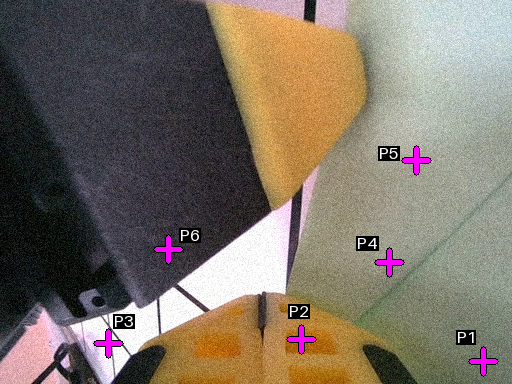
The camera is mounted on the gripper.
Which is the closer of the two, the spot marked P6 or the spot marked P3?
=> The spot marked P6
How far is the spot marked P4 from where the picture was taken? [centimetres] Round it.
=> Around 8 centimetres
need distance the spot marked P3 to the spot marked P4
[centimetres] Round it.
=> Around 30 centimetres
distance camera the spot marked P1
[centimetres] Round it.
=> Around 7 centimetres
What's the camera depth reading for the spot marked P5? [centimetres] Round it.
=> Around 7 centimetres
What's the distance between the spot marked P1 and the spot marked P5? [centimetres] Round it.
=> Around 5 centimetres
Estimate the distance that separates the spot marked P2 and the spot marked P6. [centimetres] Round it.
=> Around 4 centimetres
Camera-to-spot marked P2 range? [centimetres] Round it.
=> Around 7 centimetres
